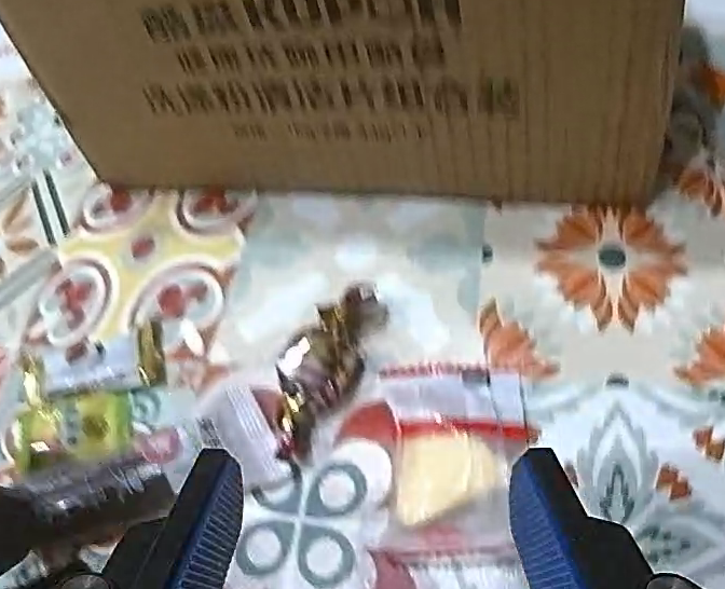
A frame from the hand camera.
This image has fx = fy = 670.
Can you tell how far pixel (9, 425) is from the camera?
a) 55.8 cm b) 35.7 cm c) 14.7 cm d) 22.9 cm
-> d)
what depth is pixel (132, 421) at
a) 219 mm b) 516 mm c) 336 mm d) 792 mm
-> a)
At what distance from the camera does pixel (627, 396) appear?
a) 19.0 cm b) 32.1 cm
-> a)
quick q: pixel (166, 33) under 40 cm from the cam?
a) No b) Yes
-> b)
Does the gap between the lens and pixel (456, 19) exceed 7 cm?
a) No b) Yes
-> b)
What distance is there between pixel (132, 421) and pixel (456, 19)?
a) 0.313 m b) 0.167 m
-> b)
